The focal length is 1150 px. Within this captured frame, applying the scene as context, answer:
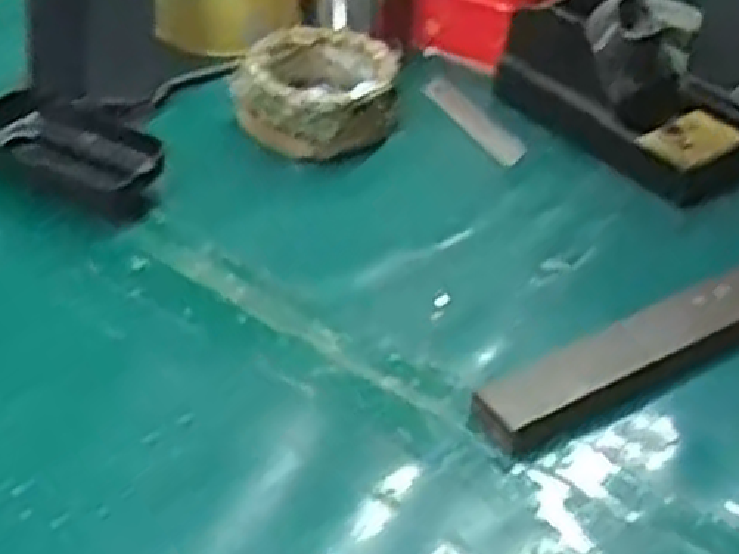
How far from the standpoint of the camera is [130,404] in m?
0.494

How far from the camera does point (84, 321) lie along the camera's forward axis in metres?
0.537

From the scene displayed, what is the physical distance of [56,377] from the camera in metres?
0.505

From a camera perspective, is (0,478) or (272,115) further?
(272,115)

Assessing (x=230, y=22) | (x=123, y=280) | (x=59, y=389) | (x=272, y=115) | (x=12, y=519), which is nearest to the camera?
(x=12, y=519)

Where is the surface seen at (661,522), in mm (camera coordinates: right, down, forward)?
(115, 97, 452)

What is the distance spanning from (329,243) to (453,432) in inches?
5.49

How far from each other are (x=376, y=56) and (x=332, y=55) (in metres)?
0.041

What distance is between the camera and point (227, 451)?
1.537 feet

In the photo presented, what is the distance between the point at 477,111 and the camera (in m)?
0.698

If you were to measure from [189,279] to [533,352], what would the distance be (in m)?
0.171

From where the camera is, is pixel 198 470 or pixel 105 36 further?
pixel 105 36

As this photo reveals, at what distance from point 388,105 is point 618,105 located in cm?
12.8

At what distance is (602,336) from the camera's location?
1.752 ft

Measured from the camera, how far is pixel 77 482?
45.6cm

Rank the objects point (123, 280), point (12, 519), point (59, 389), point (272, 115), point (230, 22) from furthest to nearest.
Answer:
point (230, 22), point (272, 115), point (123, 280), point (59, 389), point (12, 519)

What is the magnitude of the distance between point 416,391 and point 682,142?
0.770 ft

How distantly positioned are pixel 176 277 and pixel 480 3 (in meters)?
0.273

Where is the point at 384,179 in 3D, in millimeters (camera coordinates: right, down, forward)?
(8, -53, 626)

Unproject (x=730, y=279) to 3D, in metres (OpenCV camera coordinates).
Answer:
(0.175, 0.001, 0.554)

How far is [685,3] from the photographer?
694 mm

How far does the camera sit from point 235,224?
59.5 cm

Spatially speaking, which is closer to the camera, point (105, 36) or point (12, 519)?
point (12, 519)
